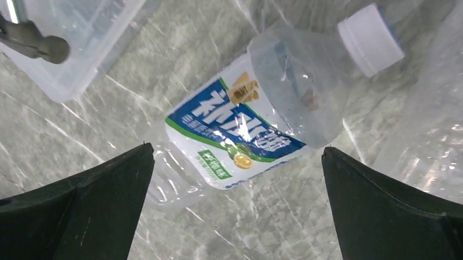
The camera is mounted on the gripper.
### The bottle @ x=453, y=153: which way does the small round cap @ x=369, y=40 have to move to get there, right or left? Return JSON.
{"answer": "right"}

### Down or up in the picture: which way must the small round cap @ x=369, y=40 go to end up at the bottle @ x=453, y=153? Return JSON.
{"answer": "down"}

### To be at the small round cap @ x=369, y=40, must the bottle @ x=453, y=153 go farther from the camera or closer to it? Return JSON.
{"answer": "closer"}

